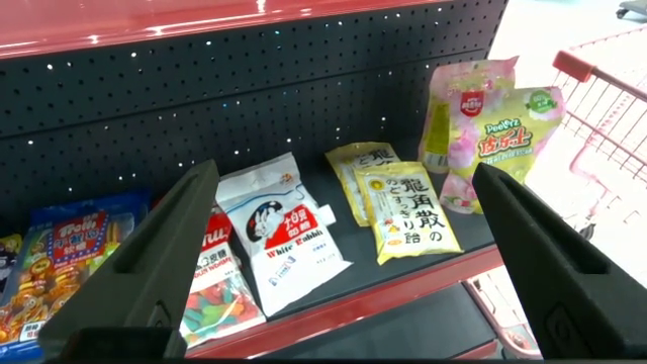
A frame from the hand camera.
Let me know the depth of the snack bags at (x=404, y=207).
A) 101 centimeters
B) 188 centimeters
C) 54 centimeters
D) 29 centimeters
C) 54 centimeters
Looking at this photo, what's the depth of the point at (x=61, y=253)?
A) 29 centimeters
B) 47 centimeters
B) 47 centimeters
Is the point at (x=169, y=161) less than 20 centimeters out from the lens?
A) Yes
B) No
B) No
the depth at the point at (x=37, y=287)?
A) 68 centimeters
B) 43 centimeters
C) 28 centimeters
B) 43 centimeters
Now find how far the snack bags at (x=404, y=207) is from the point at (x=169, y=161).
A) 159 centimeters
B) 318 centimeters
C) 40 centimeters
D) 80 centimeters
C) 40 centimeters
Please tell me whether the point at (x=562, y=156) or the point at (x=576, y=60) is farther from the camera.
A) the point at (x=576, y=60)
B) the point at (x=562, y=156)
B) the point at (x=562, y=156)
